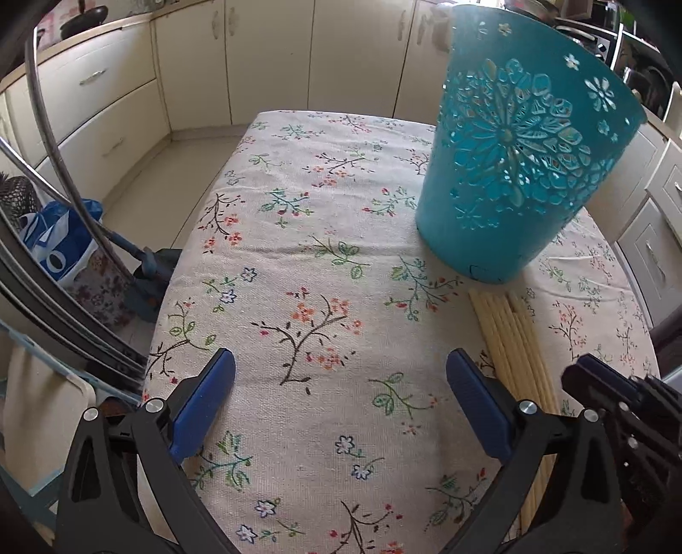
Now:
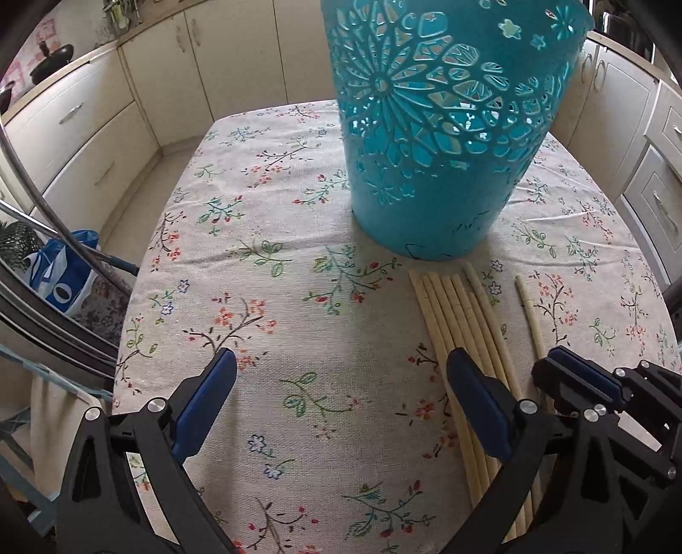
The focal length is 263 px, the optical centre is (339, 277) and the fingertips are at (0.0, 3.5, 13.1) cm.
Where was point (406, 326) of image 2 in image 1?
[470, 336]
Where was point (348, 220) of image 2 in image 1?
[415, 236]
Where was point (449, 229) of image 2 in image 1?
[513, 258]
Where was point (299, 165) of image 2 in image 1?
[362, 175]
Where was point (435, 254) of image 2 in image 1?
[493, 277]
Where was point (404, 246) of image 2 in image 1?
[468, 267]
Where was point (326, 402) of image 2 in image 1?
[412, 401]
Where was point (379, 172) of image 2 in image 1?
[472, 201]
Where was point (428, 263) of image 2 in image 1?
[482, 284]
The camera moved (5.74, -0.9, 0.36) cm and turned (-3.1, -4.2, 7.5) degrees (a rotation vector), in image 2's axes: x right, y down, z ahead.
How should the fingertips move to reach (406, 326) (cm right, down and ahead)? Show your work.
In image 1: (470, 336)
Lens distortion: too large to triangulate
Depth ≈ 13.1 cm
Right of the camera ≈ 3.5 cm
Down from the camera ≈ 2.6 cm
From the fingertips = (right, down, depth) - fingertips = (3.5, 2.6, 13.1) - (0.0, 3.5, 13.1) = (3.5, -0.9, 0.0) cm
Between the fingers? maybe
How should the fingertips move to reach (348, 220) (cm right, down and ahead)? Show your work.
In image 1: (415, 236)
Lens distortion: small
With the camera's turn undone = (415, 236) rotated by (3.1, 4.2, -7.5) degrees = (430, 209)
Disparity in x = 430 - 348 = 82 px
Pixels from centre = 430 - 339 = 91 px
Depth = (focal length × move right - pixels from centre × move ahead) / disparity = (263 × 5.74 - 91 × 0.36) / 82 = (1509.62 - 32.76) / 82 = 1476.86 / 82 = 18.0 cm
Right of the camera = (x - centre x) × depth / focal length = (348 - 339) × 18.0 / 263 = 0.6 cm
Down from the camera = (y - centre y) × depth / focal length = (220 - 277) × 18.0 / 263 = -3.9 cm
From the fingertips = (right, down, depth) - fingertips = (0.6, -3.9, 18.0) - (0.0, 3.5, 13.1) = (0.6, -7.4, 4.9) cm
Between the fingers? no
